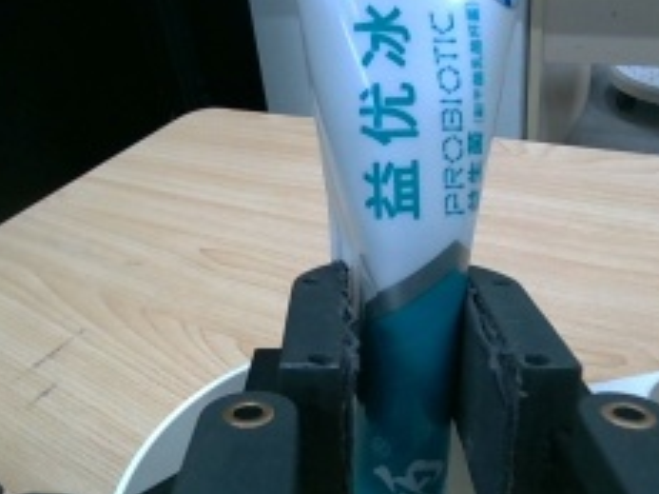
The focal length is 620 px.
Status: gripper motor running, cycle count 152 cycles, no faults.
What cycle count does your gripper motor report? 152 cycles
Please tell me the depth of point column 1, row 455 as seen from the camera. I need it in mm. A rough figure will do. 254
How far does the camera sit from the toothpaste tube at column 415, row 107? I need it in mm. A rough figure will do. 82
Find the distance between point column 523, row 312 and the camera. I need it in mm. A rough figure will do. 86
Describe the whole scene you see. My two black gripper fingers are closed around a white and teal tube with Chinese writing and the word PROBIOTIC on it. A round white object sits below the gripper on a light wood-grain table. Behind the table there is a dark area on the left and pale furniture on the right.
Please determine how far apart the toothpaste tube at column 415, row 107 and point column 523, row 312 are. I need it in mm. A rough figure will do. 32
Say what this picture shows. A black gripper is holding a white and teal tube upright over a light wooden table.
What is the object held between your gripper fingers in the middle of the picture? A toothpaste tube
